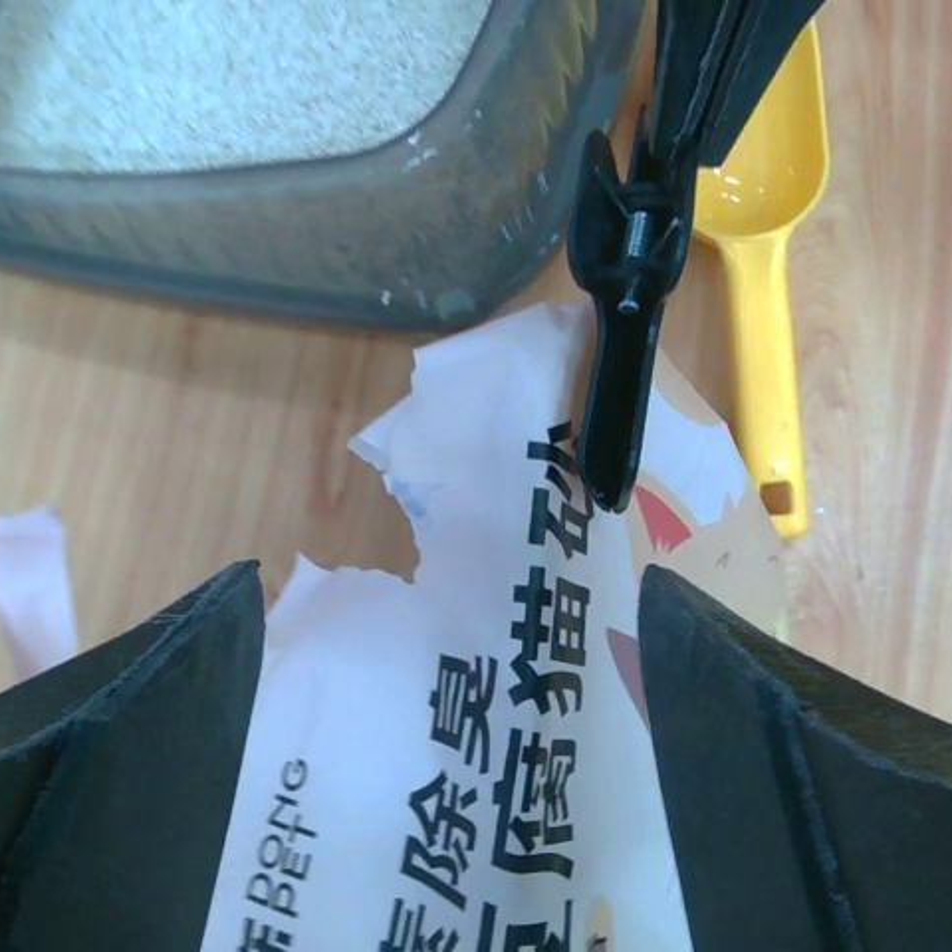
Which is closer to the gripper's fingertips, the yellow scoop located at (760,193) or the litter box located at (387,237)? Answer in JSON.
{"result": "litter box"}

